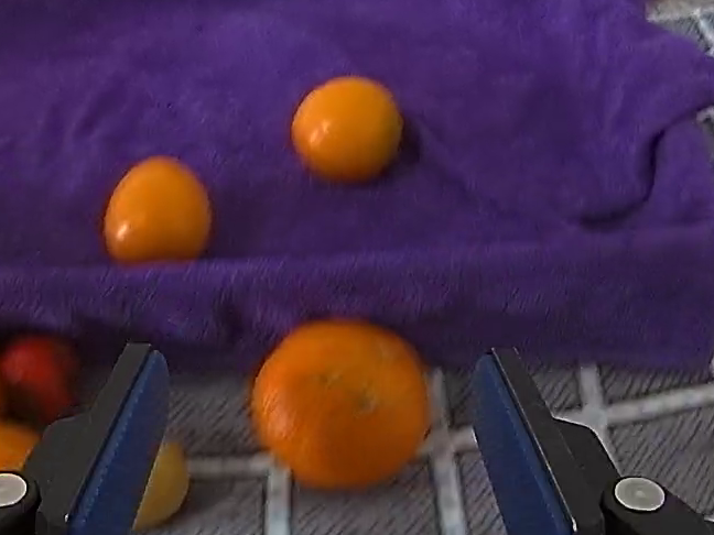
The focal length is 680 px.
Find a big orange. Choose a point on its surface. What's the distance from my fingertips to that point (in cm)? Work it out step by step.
Where the fingertips would meet: at (326, 374), depth ≈ 12.9 cm
Big orange: at (342, 416), depth ≈ 14.4 cm
Forward = object depth - fingertip depth = 14.4 - 12.9 = 1.5 cm
Right of the fingertips ≈ 0.4 cm
Down from the fingertips ≈ 1.4 cm
Straight-line distance = √(forward² + right² + down²) = √(1.5² + 0.4² + 1.4²) = 2.1 cm
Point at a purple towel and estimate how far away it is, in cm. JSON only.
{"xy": [264, 100], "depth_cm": 25.9}
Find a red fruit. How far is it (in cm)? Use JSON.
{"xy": [39, 370], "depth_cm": 16.5}
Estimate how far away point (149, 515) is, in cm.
14.5
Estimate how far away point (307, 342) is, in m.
0.16
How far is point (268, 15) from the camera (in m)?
0.30
